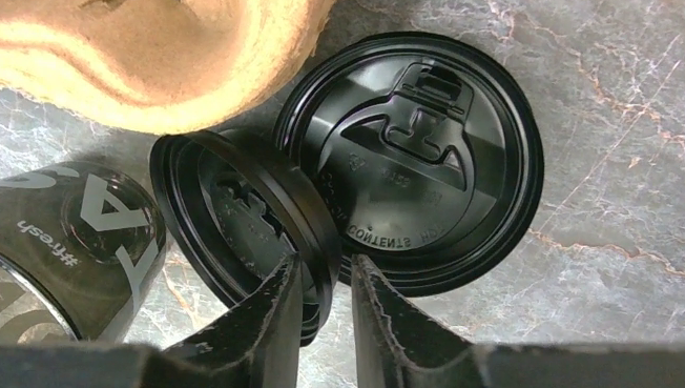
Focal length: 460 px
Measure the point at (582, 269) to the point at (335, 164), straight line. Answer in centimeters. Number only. 12.6
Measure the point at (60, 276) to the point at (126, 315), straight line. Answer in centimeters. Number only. 3.4
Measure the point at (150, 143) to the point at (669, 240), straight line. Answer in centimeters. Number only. 23.0
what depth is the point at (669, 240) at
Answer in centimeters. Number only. 20.2
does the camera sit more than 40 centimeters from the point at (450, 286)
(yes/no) No.
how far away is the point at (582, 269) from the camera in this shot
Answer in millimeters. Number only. 208
